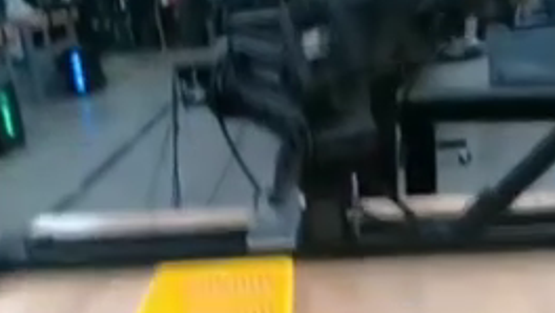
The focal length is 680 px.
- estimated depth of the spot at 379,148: 686 mm
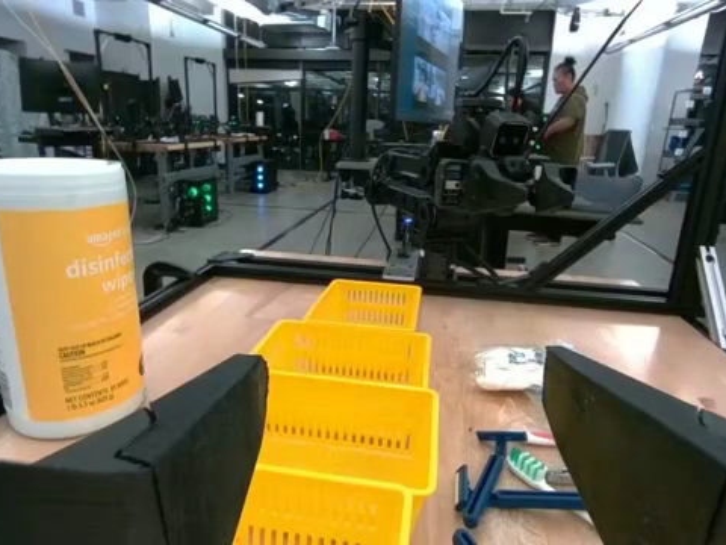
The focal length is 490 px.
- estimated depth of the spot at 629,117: 4819 mm
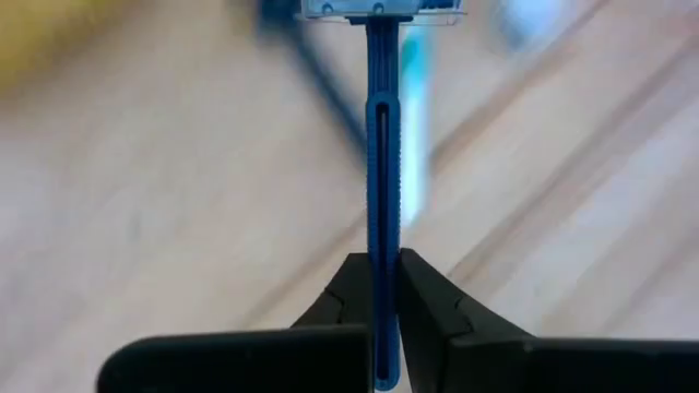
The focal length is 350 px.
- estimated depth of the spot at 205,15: 169 mm
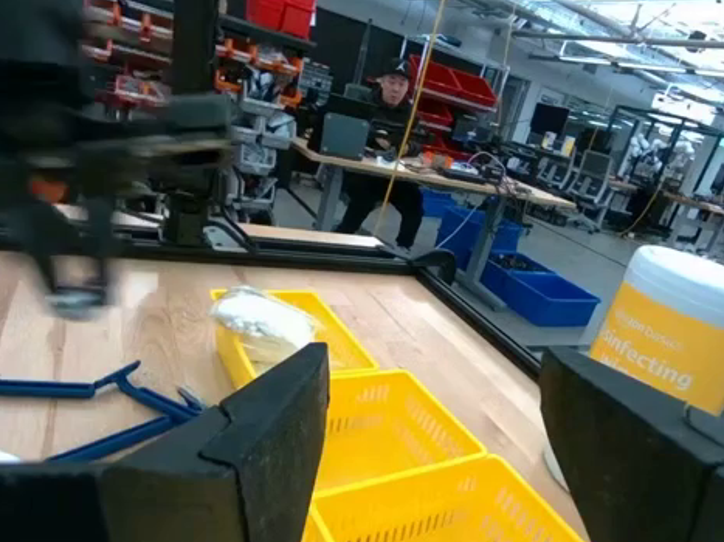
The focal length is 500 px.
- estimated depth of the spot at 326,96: 2422 mm
